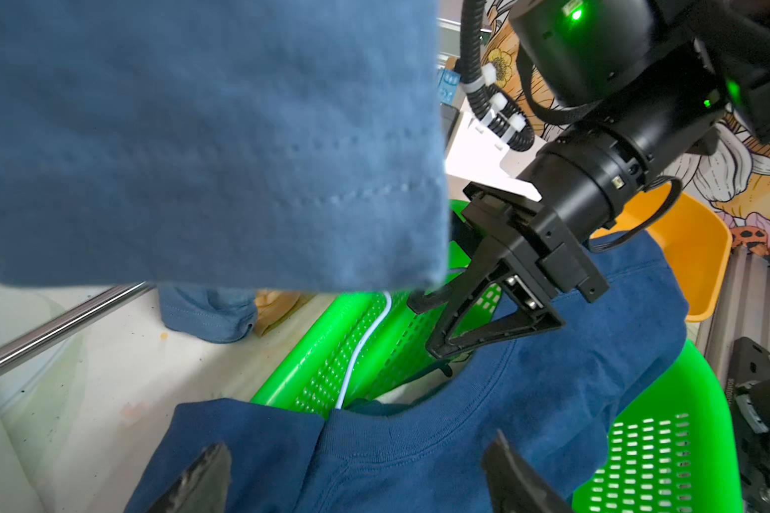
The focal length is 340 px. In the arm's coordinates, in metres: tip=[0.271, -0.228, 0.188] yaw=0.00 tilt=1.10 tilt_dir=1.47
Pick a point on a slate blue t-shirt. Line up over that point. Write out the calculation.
Slate blue t-shirt: pixel (360, 497)
Spot straight below the gripper: (327, 493)
Offset right in the image ≈ 0.018 m
Offset up in the image ≈ -0.001 m
Image right, in the arm's axes = (cos(yaw), sin(yaw)) = (cos(0.00), sin(0.00)) = (1.000, 0.000)
Image up, in the arm's axes = (-sin(yaw), cos(yaw)) = (0.000, 1.000)
Move = offset right × image right + offset up × image up = 0.018 × (1.000, 0.000) + (-0.001) × (0.000, 1.000) = (0.018, -0.001) m
Goal = tip + move = (0.271, -0.228) + (0.018, -0.001) = (0.289, -0.229) m
Length of the move = √(0.018² + (-0.001)²) = 0.018 m
Lined up to begin with (within 0.02 m)? 0.018 < 0.02, so yes
